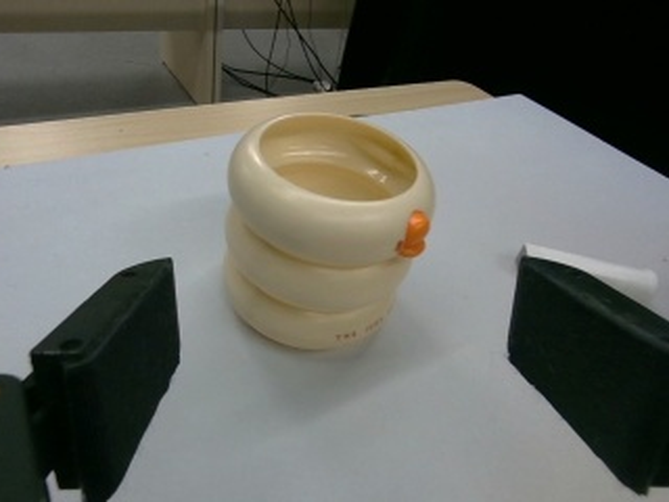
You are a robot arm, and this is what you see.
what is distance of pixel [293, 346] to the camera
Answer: Looks like 24.3 centimeters.
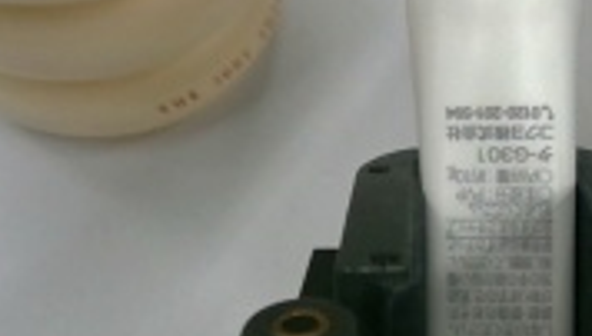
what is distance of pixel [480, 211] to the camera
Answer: Looks like 8.9 centimeters.
